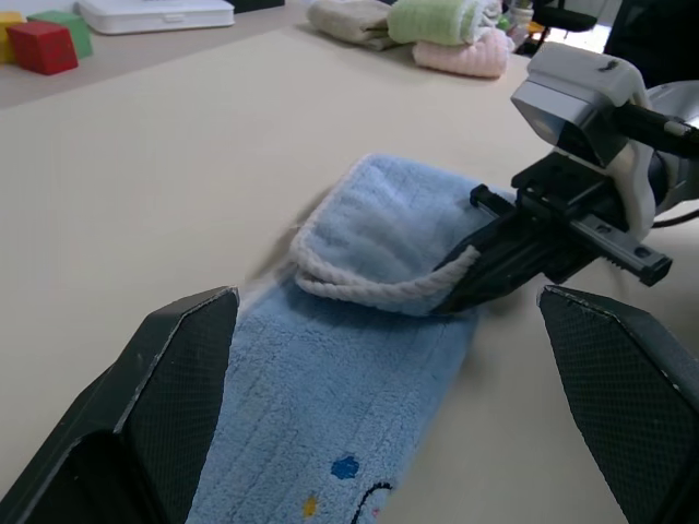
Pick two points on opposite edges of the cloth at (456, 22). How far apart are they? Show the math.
True size ≈ 14.5 cm
Edge pixels: (388, 22), (497, 22)
Apparent size = 497 − 388 = 109 px
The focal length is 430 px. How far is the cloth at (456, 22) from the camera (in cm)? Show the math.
Distance from the camera = focal length × true size / apparent size = 430 × 14.5 / 109 = 57.2 cm
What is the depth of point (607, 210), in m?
0.21
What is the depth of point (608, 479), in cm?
7.5
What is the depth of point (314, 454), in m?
0.16
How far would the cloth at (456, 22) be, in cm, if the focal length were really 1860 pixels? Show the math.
Distance from the camera = focal length × true size / apparent size = 1860 × 14.5 / 109 = 247.4 cm
